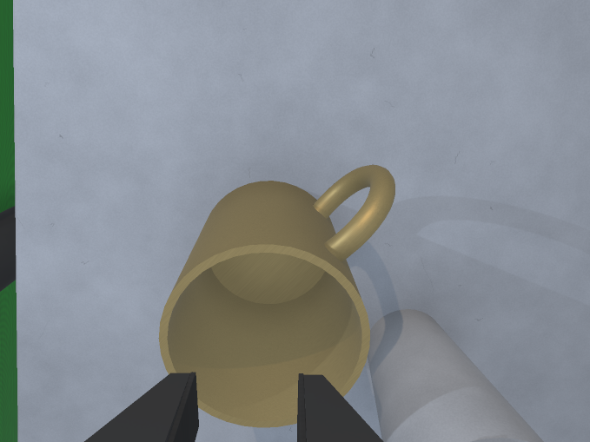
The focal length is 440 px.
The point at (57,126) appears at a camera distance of 226 millimetres.
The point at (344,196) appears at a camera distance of 214 millimetres.
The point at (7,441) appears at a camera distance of 853 millimetres.
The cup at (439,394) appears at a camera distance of 186 millimetres.
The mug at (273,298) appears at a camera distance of 257 millimetres.
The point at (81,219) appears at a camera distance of 241 millimetres.
